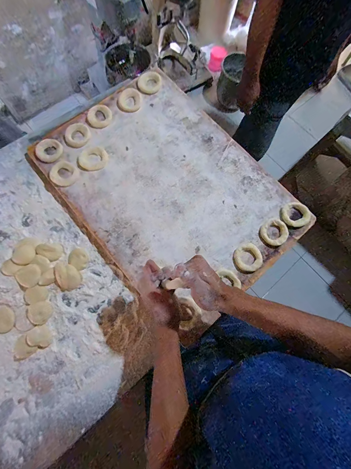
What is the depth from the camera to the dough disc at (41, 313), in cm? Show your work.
Edges: (26, 312), (52, 312)
Physical size across the line of sight ≈ 5.3 cm
Size in pixels = 52 − 26 = 26 px
Focal length ≈ 230 px
Depth = focal length × physical size / size in pixels = 230 × 5.3 / 26 = 46.9 cm
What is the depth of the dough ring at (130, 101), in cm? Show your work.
Edges: (129, 87), (129, 112)
Physical size across the line of sight ≈ 6.5 cm
Size in pixels = 112 − 87 = 25 px
Depth = focal length × physical size / size in pixels = 230 × 6.5 / 25 = 59.8 cm
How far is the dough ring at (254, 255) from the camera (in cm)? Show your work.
Edges: (248, 243), (248, 273)
Physical size across the line of sight ≈ 6.6 cm
Size in pixels = 273 − 243 = 30 px
Depth = focal length × physical size / size in pixels = 230 × 6.6 / 30 = 50.6 cm
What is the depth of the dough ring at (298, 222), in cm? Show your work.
Edges: (280, 215), (312, 215)
Physical size across the line of sight ≈ 7.5 cm
Size in pixels = 312 − 280 = 32 px
Depth = focal length × physical size / size in pixels = 230 × 7.5 / 32 = 53.9 cm
